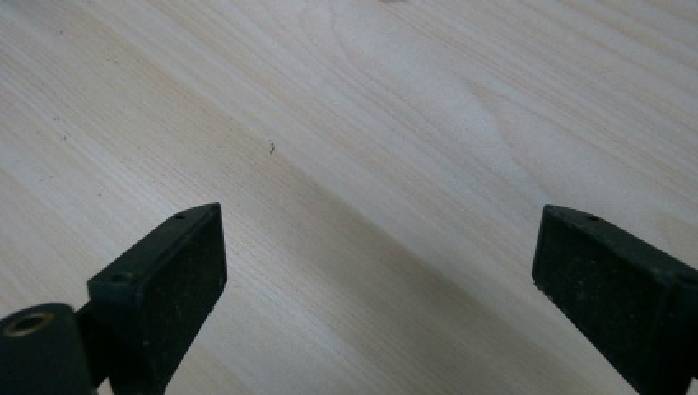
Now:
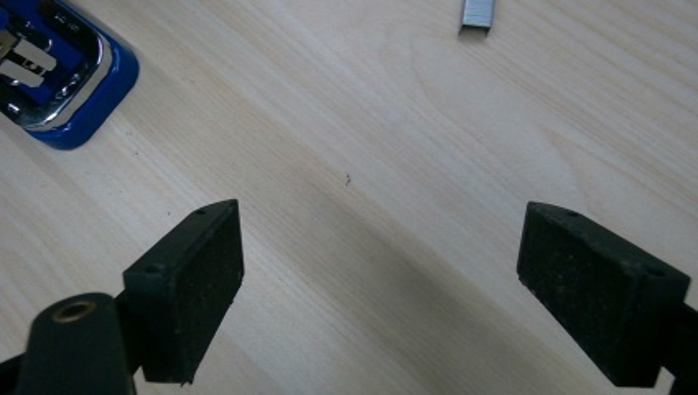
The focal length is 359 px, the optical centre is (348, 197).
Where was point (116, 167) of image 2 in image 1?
[45, 153]
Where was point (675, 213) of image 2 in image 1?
[600, 156]
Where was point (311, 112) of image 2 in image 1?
[234, 83]
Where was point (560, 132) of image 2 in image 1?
[483, 83]
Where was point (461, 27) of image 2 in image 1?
out of view
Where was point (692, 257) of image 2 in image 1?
[617, 199]
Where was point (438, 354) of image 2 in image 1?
[368, 315]
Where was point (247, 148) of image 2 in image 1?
[173, 125]
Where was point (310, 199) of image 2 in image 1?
[236, 170]
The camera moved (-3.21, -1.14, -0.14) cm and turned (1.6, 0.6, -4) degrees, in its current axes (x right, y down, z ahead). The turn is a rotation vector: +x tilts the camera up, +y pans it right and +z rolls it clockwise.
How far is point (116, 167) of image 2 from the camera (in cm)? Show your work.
Match in image 1: (45, 153)
Lens distortion: small
Without the rotation = (45, 153) rotated by (-1.6, -0.6, 4) degrees = (43, 142)
Disparity in x = 43 - 116 = -73 px
Pixels from centre = 43 - 348 = -305 px
Depth = (focal length * move right - pixels from centre * move ahead) / disparity = (359 * (-3.21) - (-305) * (-0.14)) / (-73) = (-1152.39 - 42.7) / (-73) = -1195.09 / (-73) = 16.4 cm
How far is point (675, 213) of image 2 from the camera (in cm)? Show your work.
Match in image 1: (600, 156)
Lens distortion: small
Without the rotation = (600, 156) rotated by (-1.6, -0.6, 4) degrees = (596, 184)
Disparity in x = 596 - 675 = -79 px
Pixels from centre = 596 - 348 = 248 px
Depth = (focal length * move right - pixels from centre * move ahead) / disparity = (359 * (-3.21) - 248 * (-0.14)) / (-79) = (-1152.39 - (-34.72)) / (-79) = -1117.67 / (-79) = 14.1 cm
